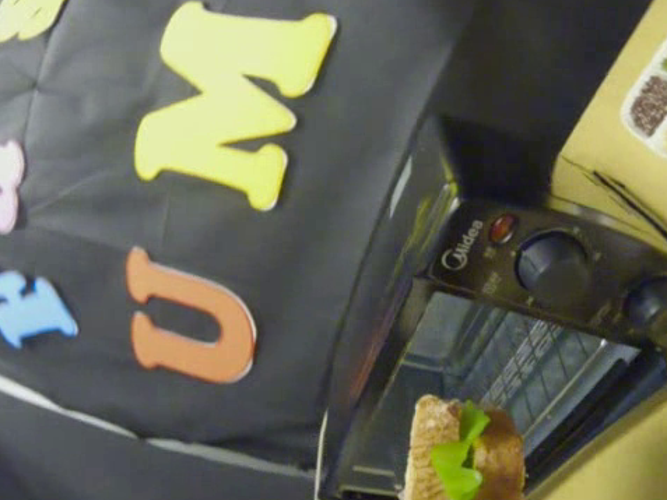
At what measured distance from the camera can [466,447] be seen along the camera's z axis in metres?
0.104

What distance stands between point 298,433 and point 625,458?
75.1 cm

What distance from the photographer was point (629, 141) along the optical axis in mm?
378

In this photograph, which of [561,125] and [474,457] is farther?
[561,125]

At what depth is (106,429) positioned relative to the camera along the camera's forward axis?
0.864 m

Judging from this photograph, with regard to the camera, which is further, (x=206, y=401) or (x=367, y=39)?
(x=206, y=401)

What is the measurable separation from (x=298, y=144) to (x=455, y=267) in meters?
0.494

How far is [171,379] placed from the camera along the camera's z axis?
2.839ft

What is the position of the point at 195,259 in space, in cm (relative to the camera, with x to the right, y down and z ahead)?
(-24.5, 0.9, 77.0)

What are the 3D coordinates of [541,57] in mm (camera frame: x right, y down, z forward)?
(255, -315, 520)

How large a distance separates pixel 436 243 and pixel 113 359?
2.887 feet

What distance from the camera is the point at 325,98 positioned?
0.616 meters

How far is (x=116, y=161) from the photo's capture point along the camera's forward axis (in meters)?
0.723

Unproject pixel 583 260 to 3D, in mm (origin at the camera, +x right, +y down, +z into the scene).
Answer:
(117, 2, 190)

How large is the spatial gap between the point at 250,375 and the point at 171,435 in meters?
0.286

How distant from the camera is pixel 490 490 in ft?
0.309

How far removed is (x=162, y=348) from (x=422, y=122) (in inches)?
26.41

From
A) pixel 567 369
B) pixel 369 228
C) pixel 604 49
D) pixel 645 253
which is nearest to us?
pixel 645 253

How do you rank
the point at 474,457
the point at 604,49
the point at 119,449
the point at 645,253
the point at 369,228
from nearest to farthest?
the point at 474,457
the point at 645,253
the point at 604,49
the point at 369,228
the point at 119,449

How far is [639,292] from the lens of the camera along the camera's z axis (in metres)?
0.198

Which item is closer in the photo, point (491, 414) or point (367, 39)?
point (491, 414)

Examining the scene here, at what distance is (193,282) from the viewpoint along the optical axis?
2.616ft

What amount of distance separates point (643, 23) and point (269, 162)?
22.32 inches
